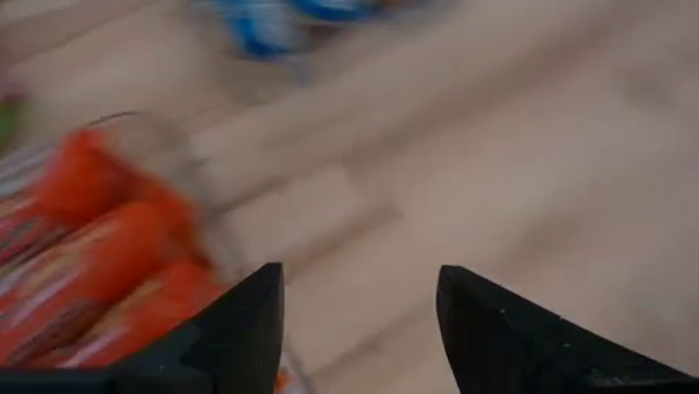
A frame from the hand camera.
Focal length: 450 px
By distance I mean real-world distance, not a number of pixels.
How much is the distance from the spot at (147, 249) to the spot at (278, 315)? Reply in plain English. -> Estimated: 0.173m.
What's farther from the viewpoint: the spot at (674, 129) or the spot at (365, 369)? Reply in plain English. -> The spot at (674, 129) is farther.
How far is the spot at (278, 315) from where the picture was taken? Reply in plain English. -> Somewhere near 0.093m.
